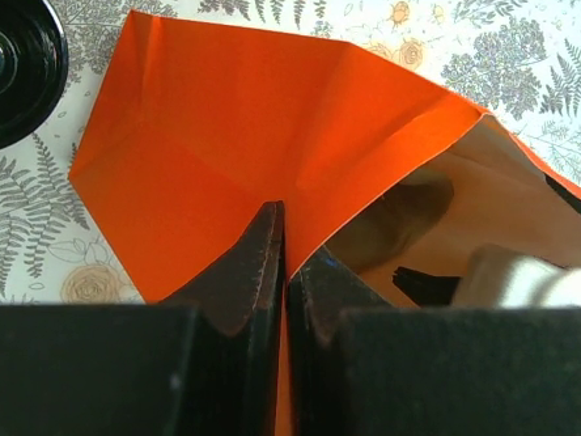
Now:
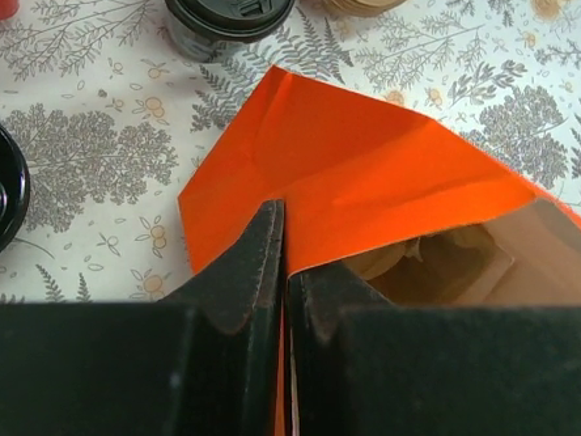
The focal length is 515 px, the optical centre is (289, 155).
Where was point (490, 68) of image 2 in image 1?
out of view
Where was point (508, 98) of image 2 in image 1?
[503, 27]
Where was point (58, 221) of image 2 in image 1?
hidden
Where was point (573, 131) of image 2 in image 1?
[551, 69]
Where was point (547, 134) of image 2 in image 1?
[529, 68]
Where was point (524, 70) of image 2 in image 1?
[524, 0]
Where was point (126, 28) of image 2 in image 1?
out of view
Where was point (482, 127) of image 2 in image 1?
[474, 52]
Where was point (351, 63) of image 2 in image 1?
out of view
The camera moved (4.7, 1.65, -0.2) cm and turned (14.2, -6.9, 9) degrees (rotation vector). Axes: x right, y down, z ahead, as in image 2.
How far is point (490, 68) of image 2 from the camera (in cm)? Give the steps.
Same point in image 1: out of view, so can't triangulate
Depth: about 51.0 cm
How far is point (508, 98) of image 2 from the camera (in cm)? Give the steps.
Same point in image 1: (503, 27)
Lens distortion: small
Corrected for the turn = (503, 27) rotated by (-14.2, 6.9, -9) degrees = (556, 116)
Parallax in x = 556 - 508 = 48 px
Pixels from centre = 556 - 289 = 267 px
Depth = (focal length * move right - pixels from centre * move ahead) / parallax = (515 * 4.7 - 267 * (-0.2)) / 48 = (2420.5 - (-53.4)) / 48 = 2473.9 / 48 = 51.5 cm
